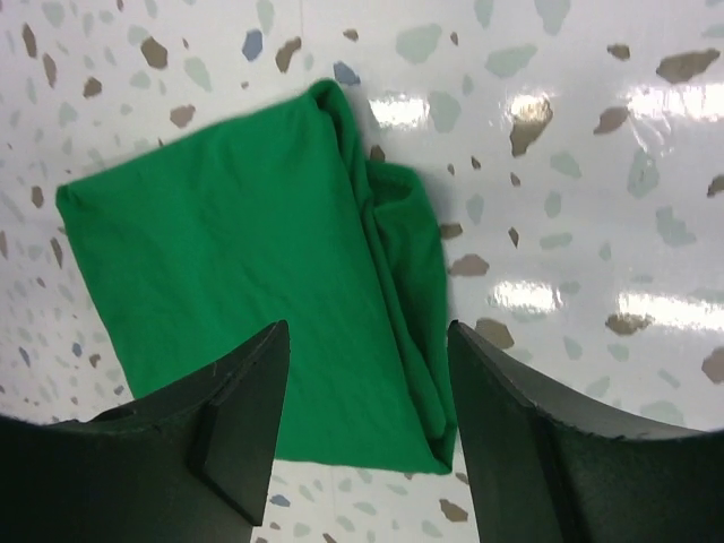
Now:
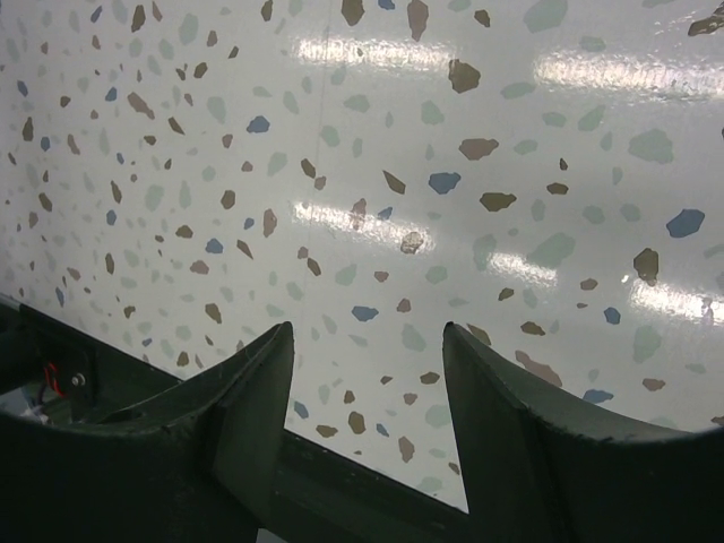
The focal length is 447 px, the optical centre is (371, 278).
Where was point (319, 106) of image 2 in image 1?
[332, 502]
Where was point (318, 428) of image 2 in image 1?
out of view
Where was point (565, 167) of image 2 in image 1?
out of view
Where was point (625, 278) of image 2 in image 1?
out of view
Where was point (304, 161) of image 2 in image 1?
[326, 534]
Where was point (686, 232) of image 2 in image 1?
out of view
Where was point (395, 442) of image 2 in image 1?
out of view
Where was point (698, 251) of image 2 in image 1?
out of view
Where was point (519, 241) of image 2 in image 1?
out of view
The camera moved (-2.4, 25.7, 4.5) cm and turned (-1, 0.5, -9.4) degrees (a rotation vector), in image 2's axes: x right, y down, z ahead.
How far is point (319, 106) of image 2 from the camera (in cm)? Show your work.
Same point in image 1: (332, 502)
Lens distortion: small
Without the rotation = (332, 502) rotated by (1, -0.5, 9.4) degrees = (293, 483)
Parallax in y = 483 - 106 = 377 px
Pixels from centre = 483 - 278 = 205 px
Depth = (focal length * move down - pixels from centre * move ahead) / parallax = (447 * 25.7 - 205 * 4.5) / 377 = (11487.9 - 922.5) / 377 = 10565.4 / 377 = 28.0 cm
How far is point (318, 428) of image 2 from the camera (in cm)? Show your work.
Same point in image 1: out of view, so can't triangulate
Depth by eye ~ 34.9 cm
